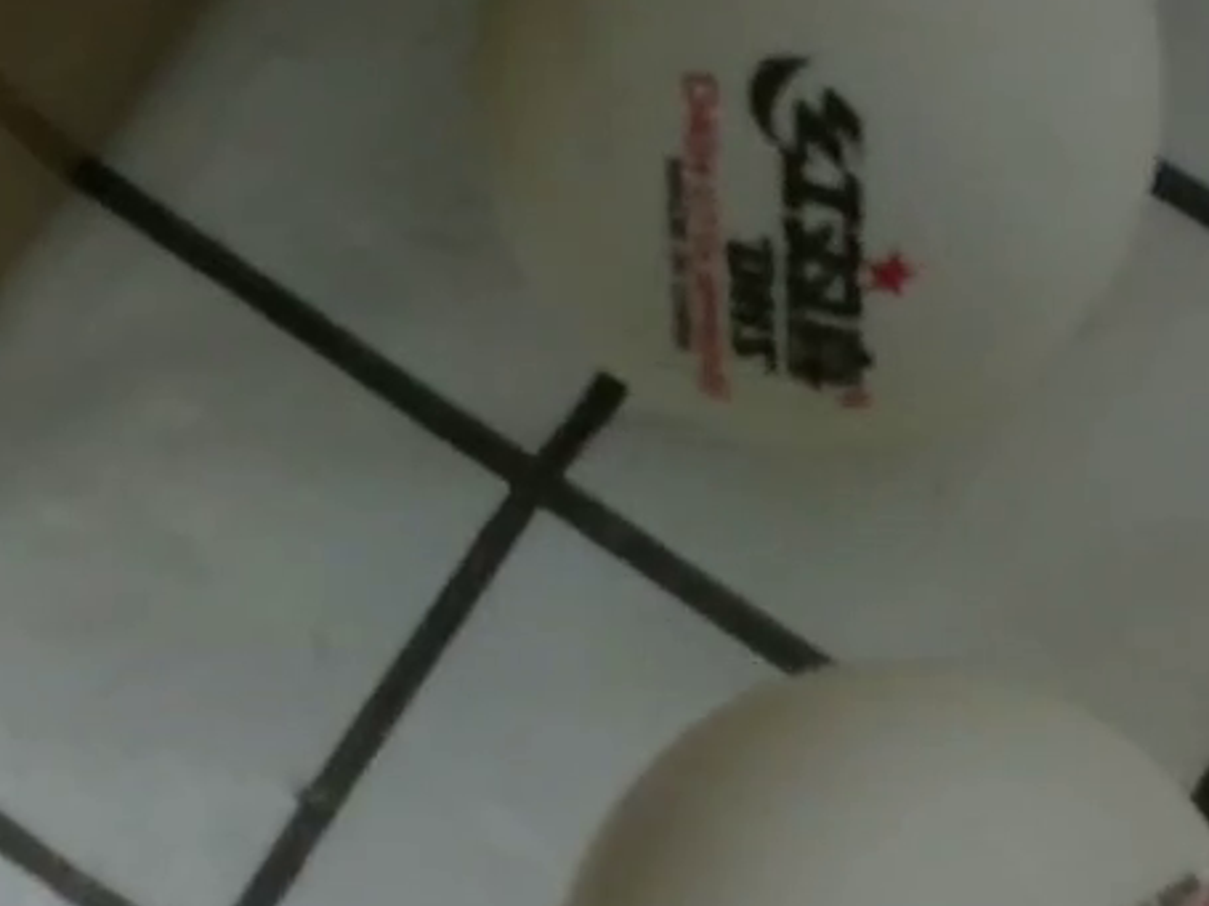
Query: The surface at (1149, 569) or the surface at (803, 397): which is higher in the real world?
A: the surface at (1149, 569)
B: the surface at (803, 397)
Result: B: the surface at (803, 397)
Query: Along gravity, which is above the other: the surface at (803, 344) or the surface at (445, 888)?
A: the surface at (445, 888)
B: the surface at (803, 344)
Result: B: the surface at (803, 344)
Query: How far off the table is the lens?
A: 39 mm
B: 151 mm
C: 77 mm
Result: B: 151 mm
